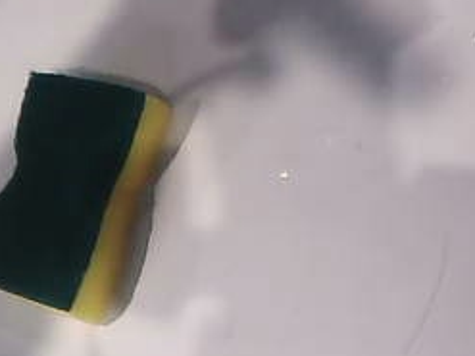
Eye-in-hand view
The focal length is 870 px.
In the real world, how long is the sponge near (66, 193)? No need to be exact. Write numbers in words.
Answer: eleven centimetres
